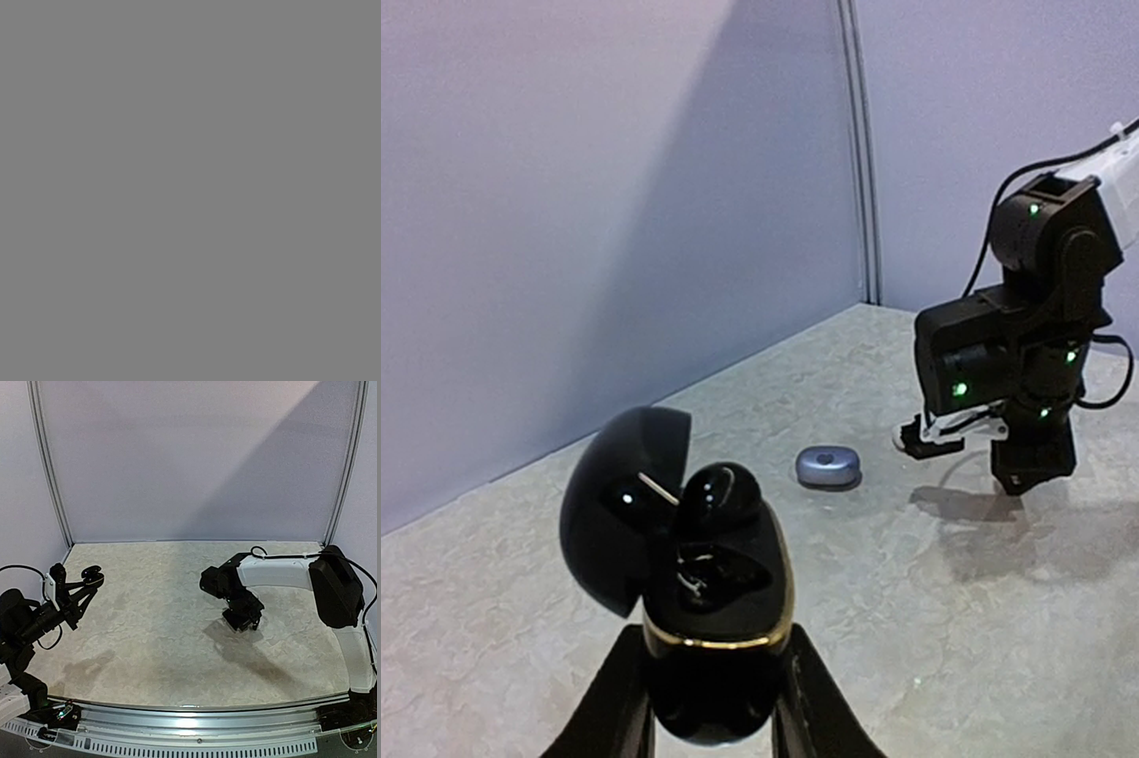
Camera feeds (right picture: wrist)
> How much jaw opening does the grey-blue case located at (827, 465) require?
A) 0.02 metres
B) 0.09 metres
C) 0.04 metres
D) 0.20 metres
C)
> Let me know the depth of the grey-blue case located at (827, 465).
A) 0.25 metres
B) 0.35 metres
C) 0.50 metres
D) 0.17 metres
C)
> Estimate the actual length of the grey-blue case located at (827, 465).
A) 0.04 metres
B) 0.06 metres
B)
> Work out how far the open black charging case located at (715, 608) is from the camera's viewpoint.
A) 0.04 metres
B) 0.07 metres
B)
